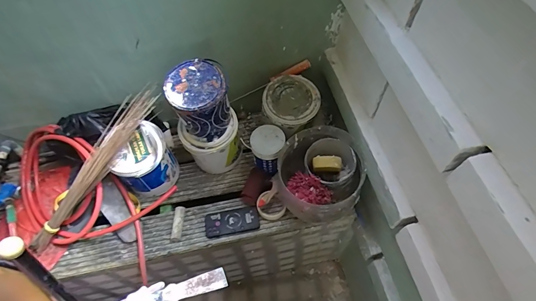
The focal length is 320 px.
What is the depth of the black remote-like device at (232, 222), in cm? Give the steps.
Opposite edges: (204, 227), (259, 217)
Physical size ≈ 17.5 cm
Size in pixels = √((259 - 204)² + (227 - 217)²) = 56 px
Distance from the camera = focal length · physical size / size in pixels = 320 · 17.5 / 56 = 100.0 cm
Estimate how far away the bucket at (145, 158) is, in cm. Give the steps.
Opposite edges: (163, 132), (124, 183)
Physical size ≈ 20.3 cm
Size in pixels = √((163 - 124)² + (183 - 132)²) = 64 px
Distance from the camera = focal length · physical size / size in pixels = 320 · 20.3 / 64 = 101.5 cm
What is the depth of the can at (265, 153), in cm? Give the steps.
Opposite edges: (270, 124), (270, 176)
Physical size ≈ 16.8 cm
Size in pixels = 176 - 124 = 52 px
Distance from the camera = focal length · physical size / size in pixels = 320 · 16.8 / 52 = 103.4 cm
